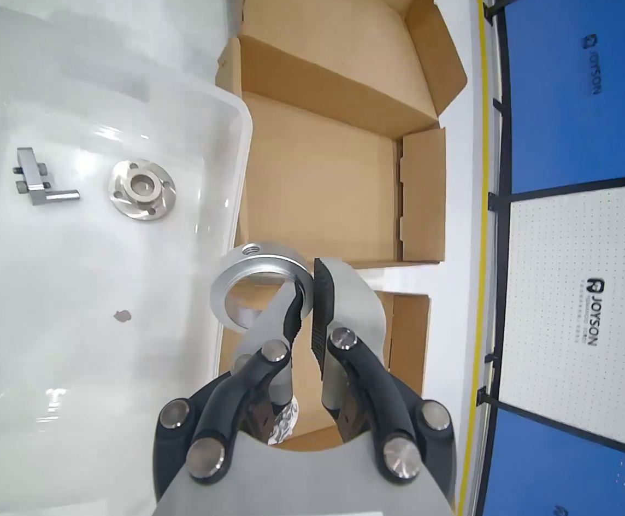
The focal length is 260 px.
Query: What's the camera's distance to point x=18, y=282? Report lengths in metres.
Result: 0.203
Query: Which is further off, point x=544, y=327 or point x=384, y=130?
Result: point x=544, y=327
Query: Which sits further from the lens, point x=519, y=460 or point x=159, y=345?
Result: point x=519, y=460
Query: distance point x=159, y=345 and point x=519, y=460
Report lengths in metres.
Result: 2.445
Query: Camera-to-point x=40, y=414 range? Report lengths in metres.
Result: 0.207
